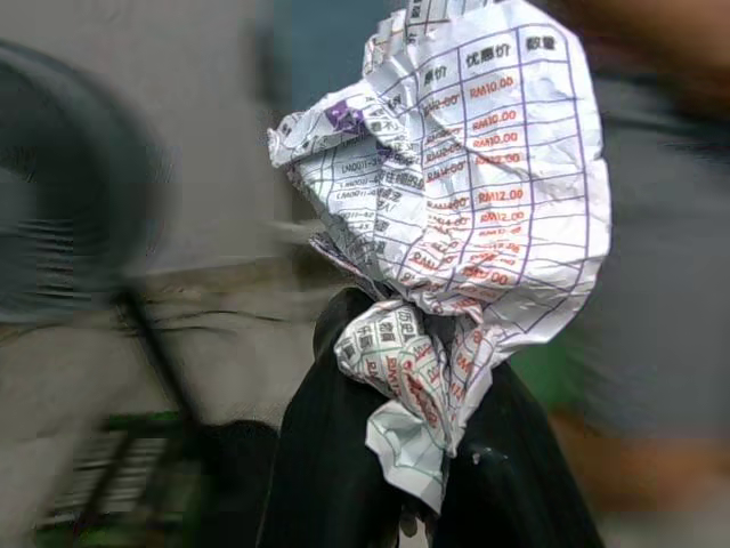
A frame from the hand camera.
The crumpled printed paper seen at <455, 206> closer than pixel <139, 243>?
Yep

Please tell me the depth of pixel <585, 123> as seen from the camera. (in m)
0.063 metres

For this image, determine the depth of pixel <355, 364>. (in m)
0.063 metres

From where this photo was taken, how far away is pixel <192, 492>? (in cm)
81.6 centimetres

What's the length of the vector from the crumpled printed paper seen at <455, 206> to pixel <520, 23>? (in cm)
2.6 centimetres

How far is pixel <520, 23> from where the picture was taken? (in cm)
6.4 centimetres

